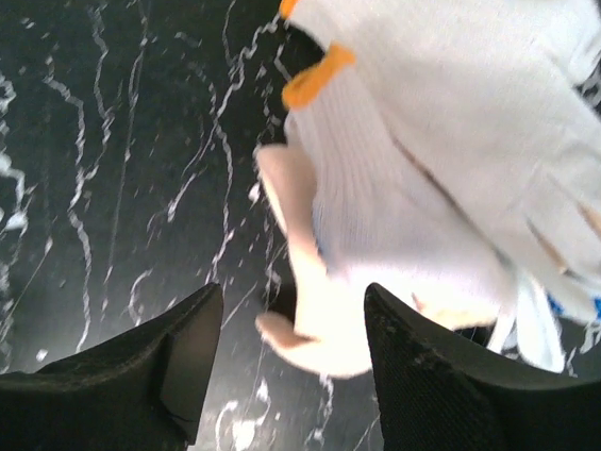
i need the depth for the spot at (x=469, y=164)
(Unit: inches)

7.6in from the camera.

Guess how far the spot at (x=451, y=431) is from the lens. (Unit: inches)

It's about 2.6in away.

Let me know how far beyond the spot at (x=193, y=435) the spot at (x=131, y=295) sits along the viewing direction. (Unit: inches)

Approximately 4.7in.

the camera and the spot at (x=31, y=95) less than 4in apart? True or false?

False

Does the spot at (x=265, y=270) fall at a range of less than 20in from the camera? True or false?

True

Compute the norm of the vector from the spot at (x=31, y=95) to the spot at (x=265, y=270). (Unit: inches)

My estimate is 5.9in.

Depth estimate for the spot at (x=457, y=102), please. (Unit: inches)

The camera is 8.4in from the spot at (x=457, y=102).

